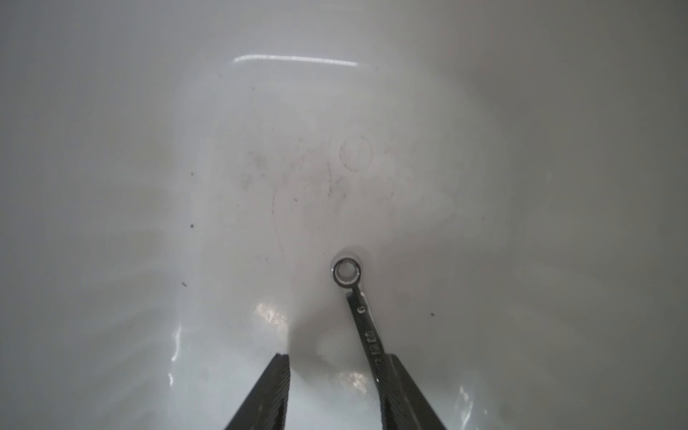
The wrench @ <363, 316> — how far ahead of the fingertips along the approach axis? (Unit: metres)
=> 0.010 m
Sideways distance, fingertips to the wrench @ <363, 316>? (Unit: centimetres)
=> Right 1.0 cm
